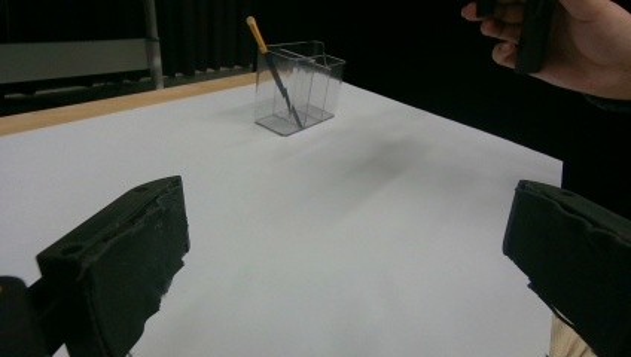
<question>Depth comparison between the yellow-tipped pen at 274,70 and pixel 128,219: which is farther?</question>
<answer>Of the yellow-tipped pen at 274,70 and pixel 128,219, the camera is farther from the yellow-tipped pen at 274,70.</answer>
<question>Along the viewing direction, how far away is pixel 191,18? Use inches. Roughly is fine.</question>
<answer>The camera is separated from pixel 191,18 by 90 inches.</answer>
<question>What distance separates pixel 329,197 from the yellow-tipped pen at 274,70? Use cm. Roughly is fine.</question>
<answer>Between pixel 329,197 and the yellow-tipped pen at 274,70, the distance is 18 centimeters.</answer>
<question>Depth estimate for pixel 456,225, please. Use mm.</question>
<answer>Looking through the camera, pixel 456,225 is about 325 millimeters away.</answer>
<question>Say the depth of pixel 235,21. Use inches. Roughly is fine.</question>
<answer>In this image, the depth of pixel 235,21 is roughly 102 inches.</answer>
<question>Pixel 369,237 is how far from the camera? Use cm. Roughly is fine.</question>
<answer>From the lens, pixel 369,237 is about 29 centimeters away.</answer>
